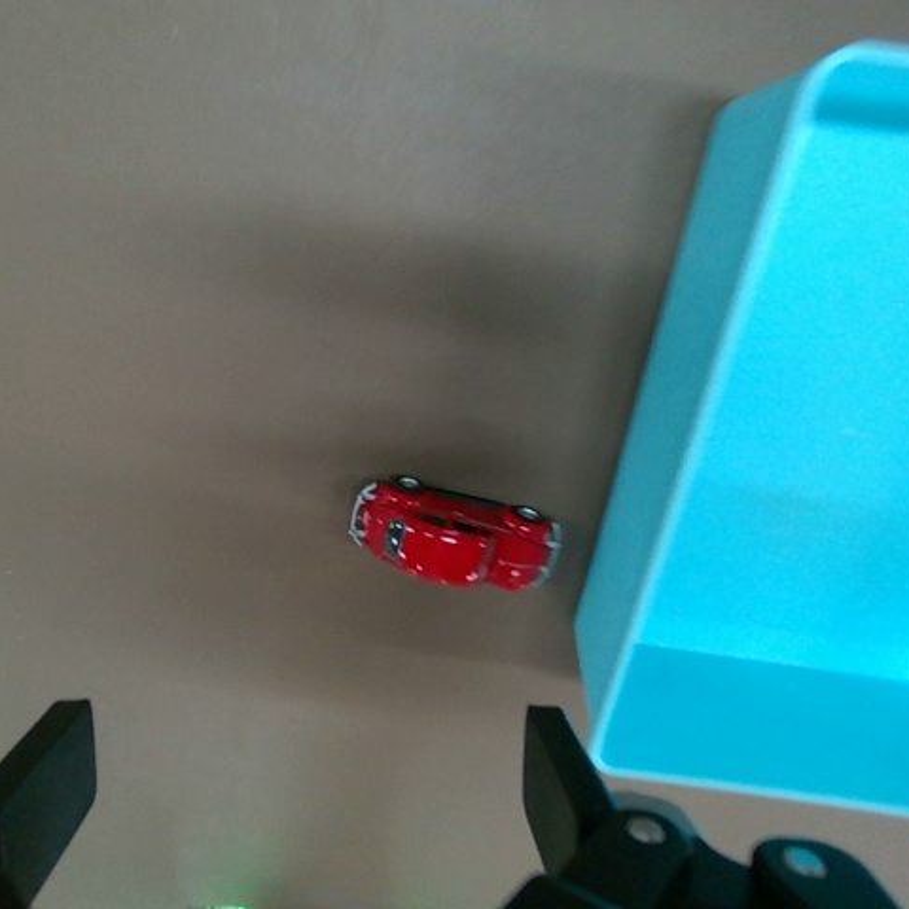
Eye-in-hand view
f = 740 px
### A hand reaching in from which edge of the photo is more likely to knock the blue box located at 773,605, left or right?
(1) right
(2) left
(1)

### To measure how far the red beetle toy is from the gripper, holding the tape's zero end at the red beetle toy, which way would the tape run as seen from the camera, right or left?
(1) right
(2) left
(2)

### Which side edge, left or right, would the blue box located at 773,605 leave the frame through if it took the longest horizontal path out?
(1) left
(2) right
(1)

